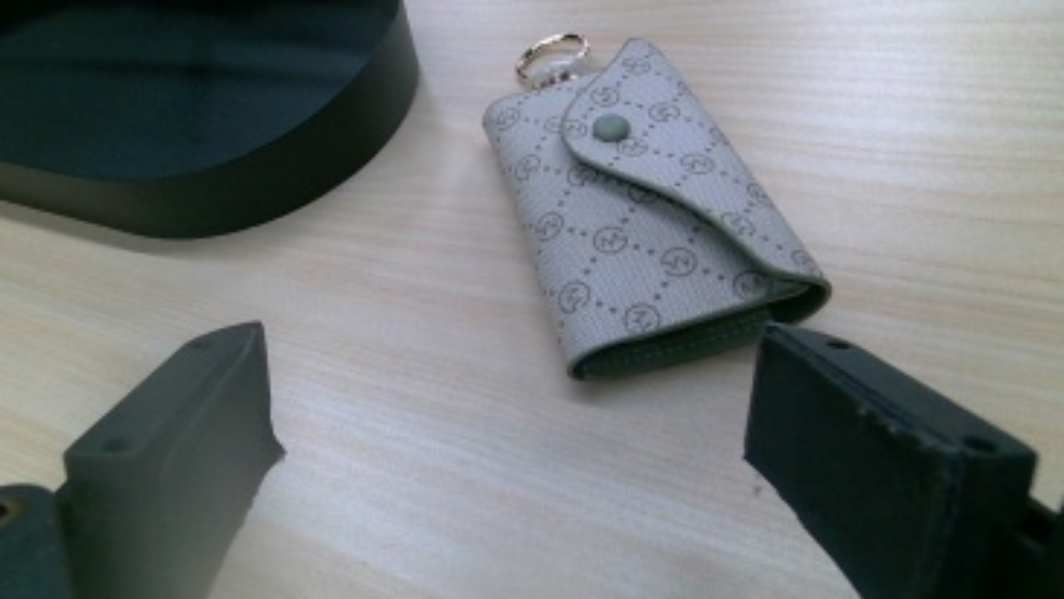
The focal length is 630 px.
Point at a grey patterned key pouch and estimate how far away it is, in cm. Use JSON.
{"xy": [672, 263], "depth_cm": 15.7}
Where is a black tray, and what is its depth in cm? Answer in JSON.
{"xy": [155, 103], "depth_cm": 28.1}
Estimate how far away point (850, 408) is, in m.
0.075
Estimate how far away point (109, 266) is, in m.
0.228
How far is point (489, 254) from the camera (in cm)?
19.7
